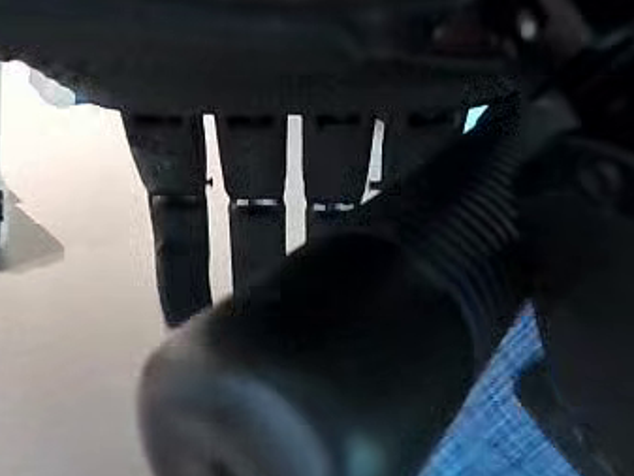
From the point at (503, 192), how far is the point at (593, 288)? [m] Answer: 0.02m
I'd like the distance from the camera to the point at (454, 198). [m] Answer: 0.08m
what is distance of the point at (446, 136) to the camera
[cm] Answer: 10cm
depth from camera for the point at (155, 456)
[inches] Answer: 3in
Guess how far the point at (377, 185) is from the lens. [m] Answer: 0.13m
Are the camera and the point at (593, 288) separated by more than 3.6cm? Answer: yes
